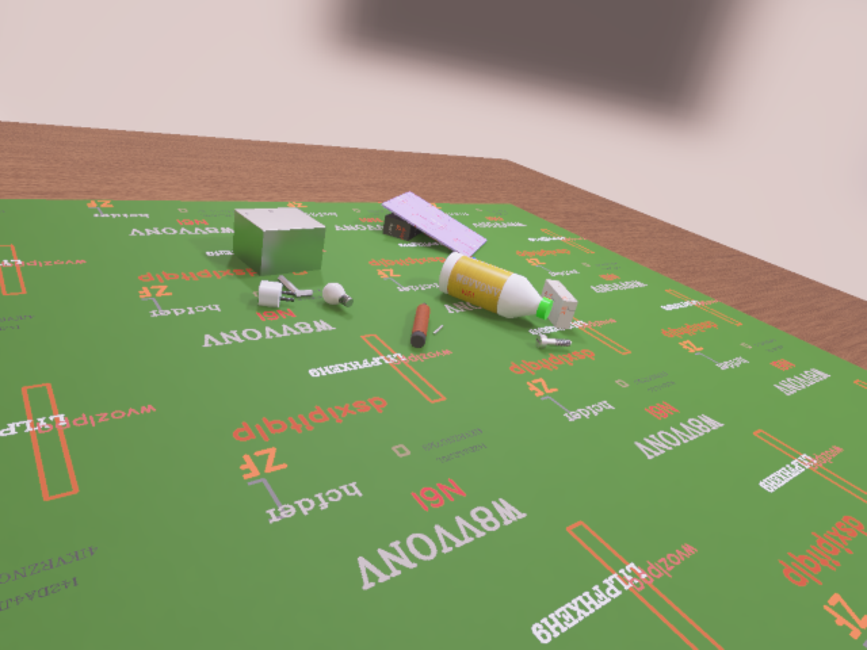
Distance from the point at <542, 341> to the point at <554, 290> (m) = 0.129
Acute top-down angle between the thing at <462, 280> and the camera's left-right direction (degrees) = 29
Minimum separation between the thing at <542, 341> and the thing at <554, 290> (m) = 0.059
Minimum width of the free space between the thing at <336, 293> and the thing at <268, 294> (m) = 0.036
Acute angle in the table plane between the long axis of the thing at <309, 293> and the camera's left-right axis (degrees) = 52
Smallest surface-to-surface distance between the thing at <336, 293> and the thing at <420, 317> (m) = 0.084
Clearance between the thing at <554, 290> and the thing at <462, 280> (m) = 0.015
